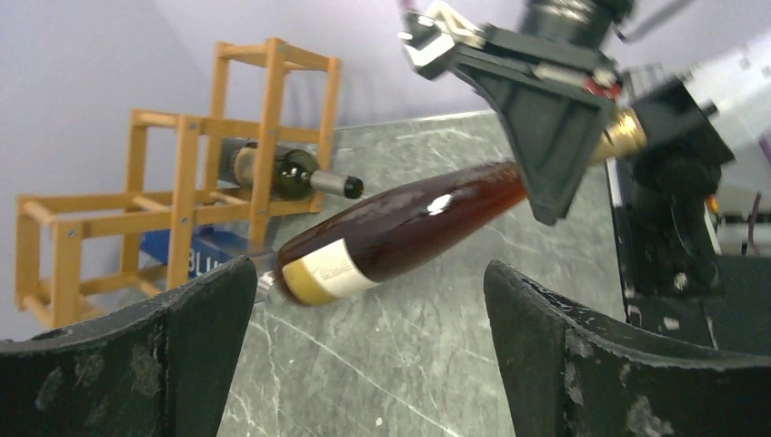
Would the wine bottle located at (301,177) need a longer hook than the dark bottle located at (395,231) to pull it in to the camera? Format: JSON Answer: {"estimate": "yes"}
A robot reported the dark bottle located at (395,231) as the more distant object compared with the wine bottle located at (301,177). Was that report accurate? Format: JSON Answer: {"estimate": "no"}
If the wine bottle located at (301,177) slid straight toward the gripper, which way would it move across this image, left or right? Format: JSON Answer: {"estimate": "right"}
